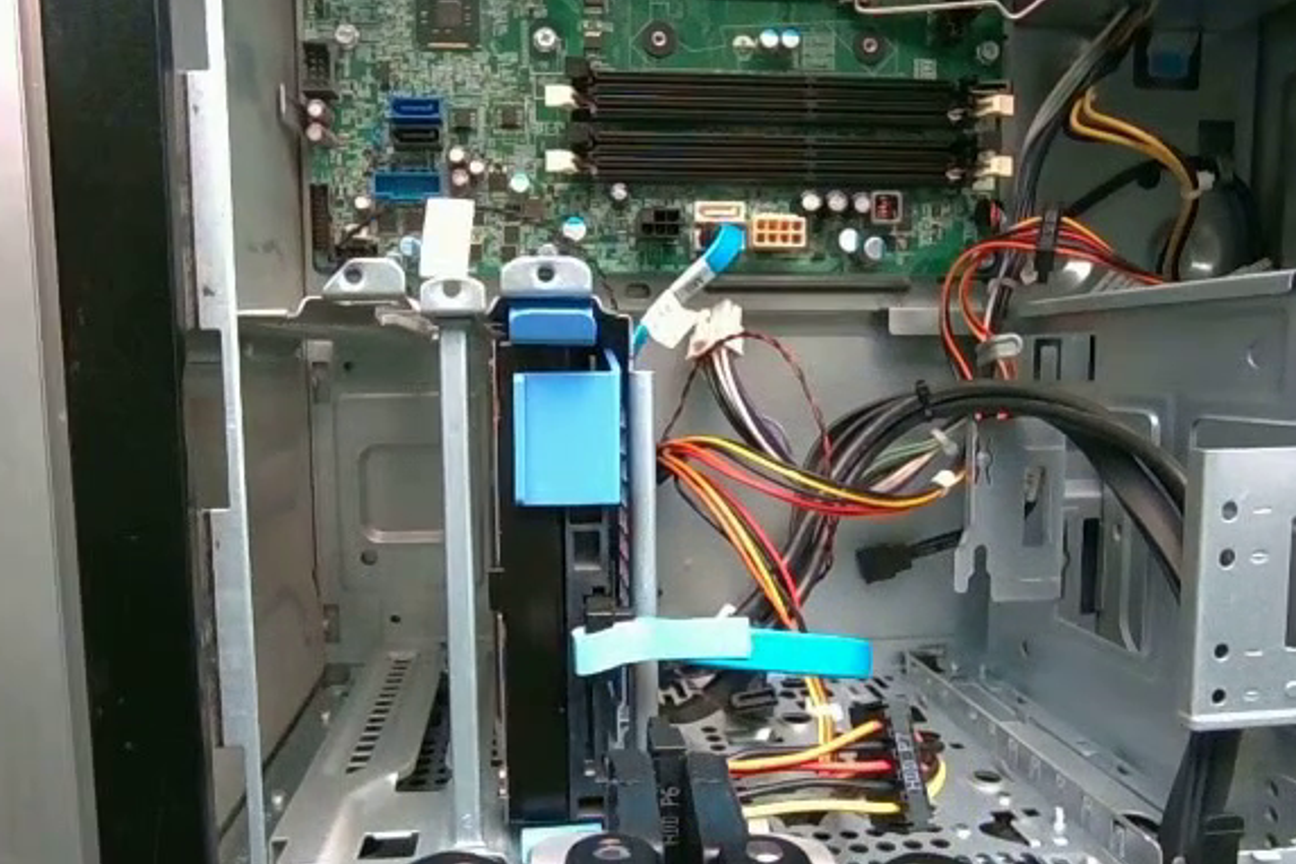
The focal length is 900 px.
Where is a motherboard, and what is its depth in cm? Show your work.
Position in the image: (627, 71)
Opposite edges: (304, 84), (994, 84)
Size in pixels = 994 - 304 = 690 px
Real size ≈ 23.1 cm
Depth = focal length × real size / size in pixels = 900 × 23.1 / 690 = 30.1 cm
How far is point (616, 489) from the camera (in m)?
0.176
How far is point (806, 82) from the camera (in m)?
0.304
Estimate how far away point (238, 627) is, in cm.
16.1
